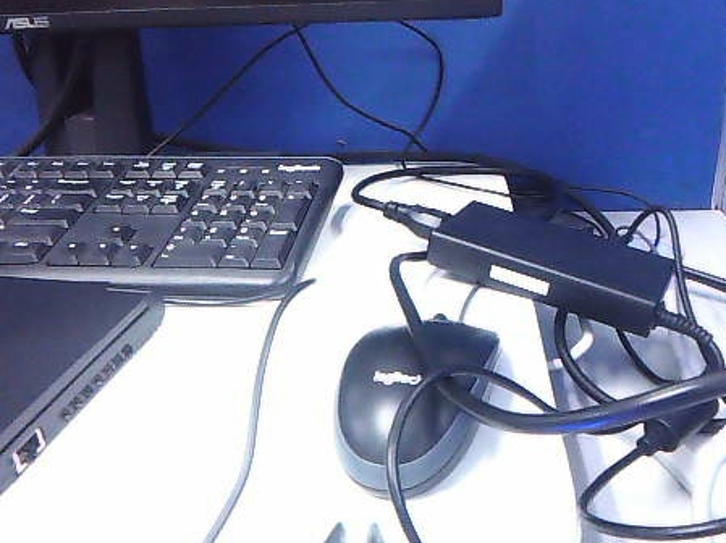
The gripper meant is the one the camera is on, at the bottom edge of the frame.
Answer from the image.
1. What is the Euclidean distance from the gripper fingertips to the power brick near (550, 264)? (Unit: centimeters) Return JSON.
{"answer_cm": 32.0}
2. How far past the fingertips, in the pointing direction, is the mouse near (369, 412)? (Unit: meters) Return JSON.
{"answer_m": 0.138}
